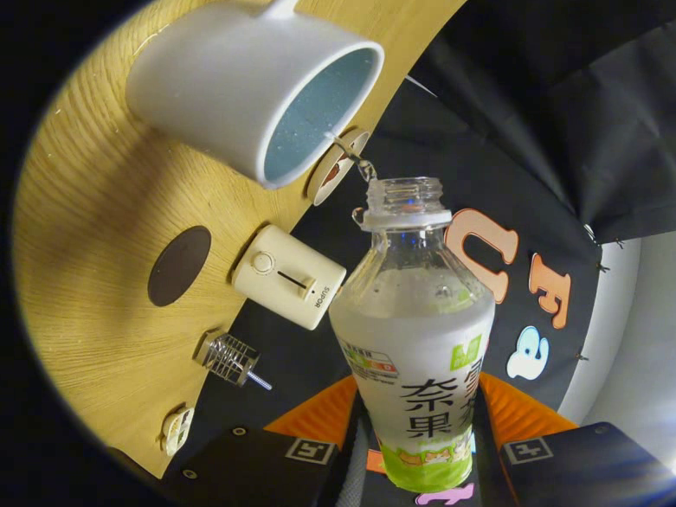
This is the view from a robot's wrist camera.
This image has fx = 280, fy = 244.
<question>Compare the depth of the white cup at (x=254, y=86) and the dark brown round coaster at (x=179, y=266). Which is farther?</question>
<answer>dark brown round coaster</answer>
<question>Compare the depth of the spot at (x=195, y=342) and the spot at (x=553, y=150). Which is farther?</question>
<answer>spot at (x=553, y=150)</answer>
<question>Compare the depth of the spot at (x=411, y=432) and the spot at (x=505, y=433). Which is farther?</question>
<answer>spot at (x=411, y=432)</answer>
<question>Compare the depth of the spot at (x=453, y=313) and the spot at (x=203, y=224). Which is farther?</question>
<answer>spot at (x=203, y=224)</answer>
<question>distance from the spot at (x=203, y=224) to the spot at (x=351, y=420)? Give it in cm.</question>
<answer>19.7</answer>
